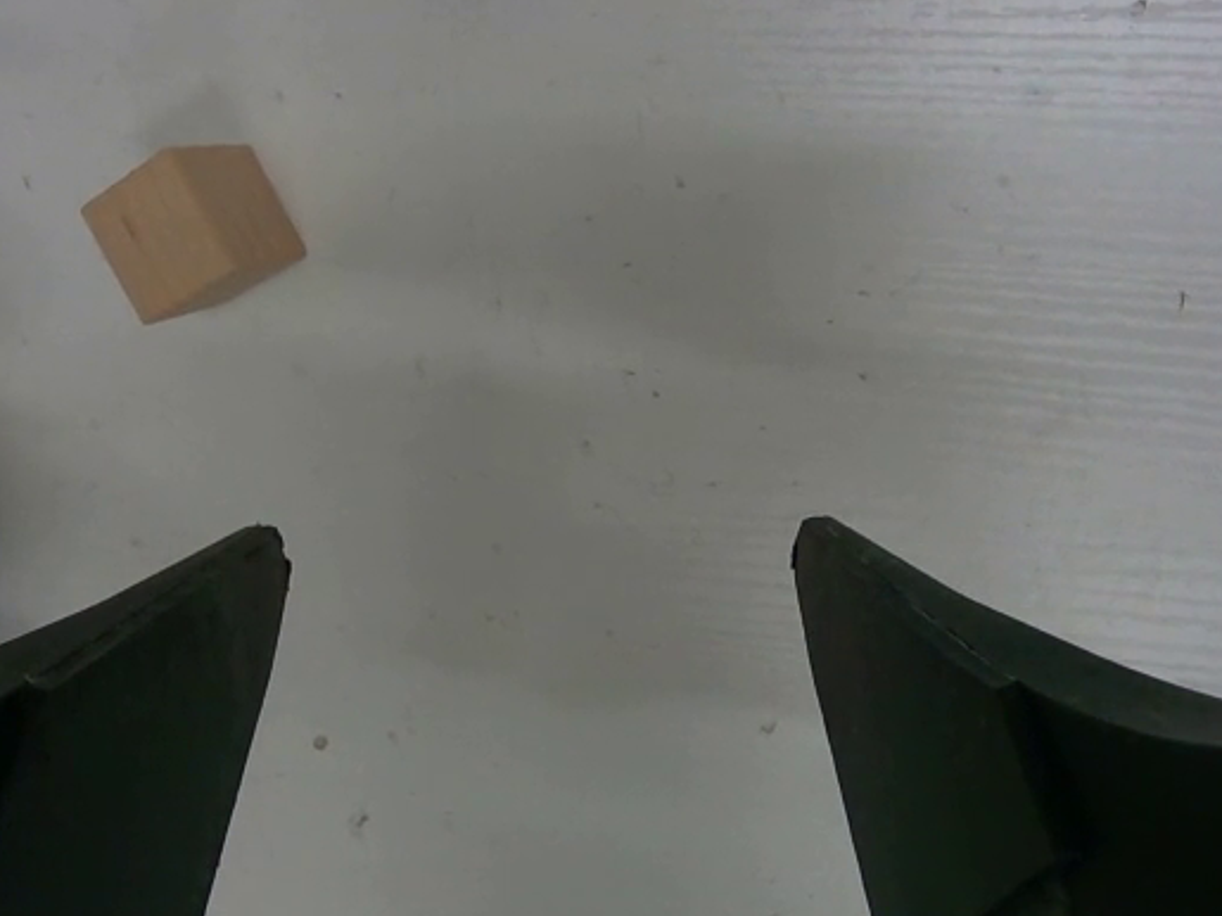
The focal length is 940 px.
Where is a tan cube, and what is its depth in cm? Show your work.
Location: (195, 224)
Opposite edges: (115, 269), (269, 184)
Apparent span = √((269 - 115)² + (269 - 184)²) = 176 px
Real span ≈ 4.0 cm
Depth = focal length · real span / apparent span = 940 · 4.0 / 176 = 21.4 cm
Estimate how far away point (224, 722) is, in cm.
12.3
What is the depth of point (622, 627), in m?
0.232
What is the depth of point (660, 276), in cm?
20.4
